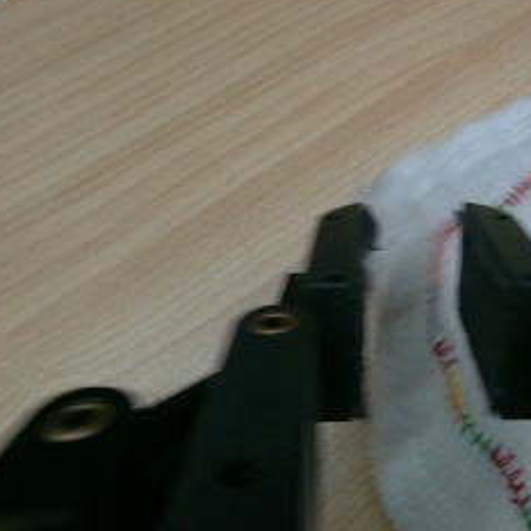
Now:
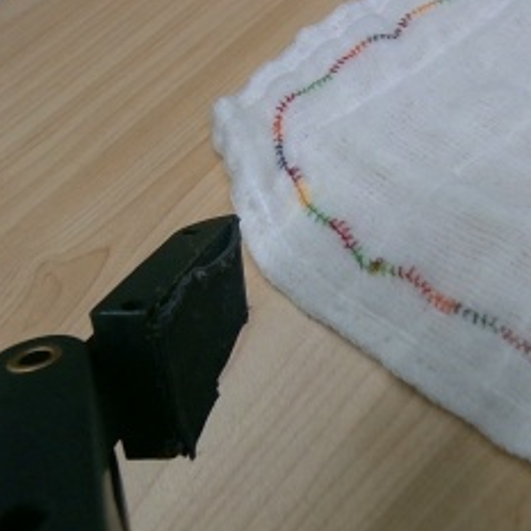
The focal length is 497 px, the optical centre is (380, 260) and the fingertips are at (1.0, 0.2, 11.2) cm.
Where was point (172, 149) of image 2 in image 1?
[263, 255]
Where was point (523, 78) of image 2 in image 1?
out of view
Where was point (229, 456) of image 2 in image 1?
out of view
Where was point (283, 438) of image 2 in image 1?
out of view
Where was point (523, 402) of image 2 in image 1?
out of view
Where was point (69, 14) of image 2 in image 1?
[148, 15]
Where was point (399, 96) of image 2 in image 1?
out of view
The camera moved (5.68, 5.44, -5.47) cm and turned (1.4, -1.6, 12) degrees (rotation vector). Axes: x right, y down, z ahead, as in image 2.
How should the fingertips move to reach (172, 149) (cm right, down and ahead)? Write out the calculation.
Same point in image 1: (263, 255)
Lens distortion: small
Corrected for the turn = (263, 255) rotated by (-1.4, 1.6, -12) degrees = (280, 290)
Disparity in y = 290 − 149 = 141 px
Pixels from centre = 290 − 260 = 30 px
Depth = (focal length × move down − pixels from centre × move ahead) / disparity = (497 × 5.44 − 30 × (-5.47)) / 141 = (2703.68 − (-164.1)) / 141 = 2867.78 / 141 = 20.3 cm
Right of the camera = (x − centre x) × depth / focal length = (172 − 380) × 20.3 / 497 = -8.5 cm
Down from the camera = (y − centre y) × depth / focal length = (149 − 260) × 20.3 / 497 = -4.5 cm
Offset = (right, down, depth) − fingertips = (-8.5, -4.5, 20.3) − (1.0, 0.2, 11.2) = (-9.5, -4.7, 9.1) cm
Would closing now pinch that exact spot? no
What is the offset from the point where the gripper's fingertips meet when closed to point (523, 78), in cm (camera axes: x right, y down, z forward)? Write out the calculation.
Same point in image 1: out of view, so can't triangulate
Depth ≈ 18.4 cm
Right of the camera = (x − centre x) × depth / focal length = (523 − 380) × 18.4 / 497 = 5.3 cm
Down from the camera = (y − centre y) × depth / focal length = (78 − 260) × 18.4 / 497 = -6.7 cm
Offset = (right, down, depth) − fingertips = (5.3, -6.7, 18.4) − (1.0, 0.2, 11.2) = (4.3, -6.9, 7.2) cm
Would closing now pinch that exact spot? no
